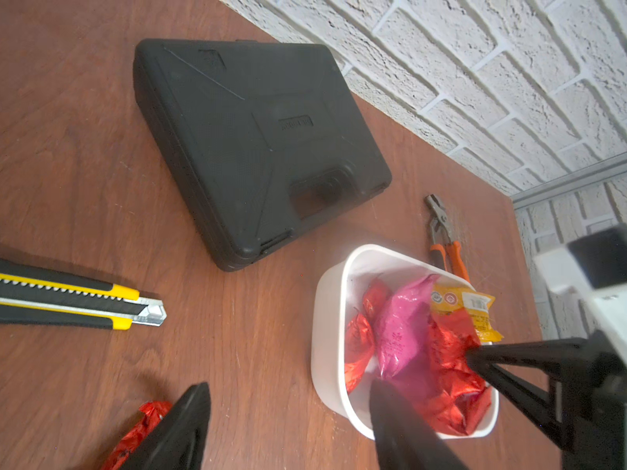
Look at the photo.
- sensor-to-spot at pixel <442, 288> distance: 13.6 inches
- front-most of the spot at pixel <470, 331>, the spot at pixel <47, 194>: The spot at pixel <47, 194>
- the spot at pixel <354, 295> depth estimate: 13.0 inches
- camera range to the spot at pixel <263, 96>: 10.1 inches
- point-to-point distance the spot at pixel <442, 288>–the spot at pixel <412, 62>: 13.9 inches
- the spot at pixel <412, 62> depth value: 18.1 inches
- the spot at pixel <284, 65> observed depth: 11.3 inches
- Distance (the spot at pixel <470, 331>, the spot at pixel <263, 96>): 12.4 inches
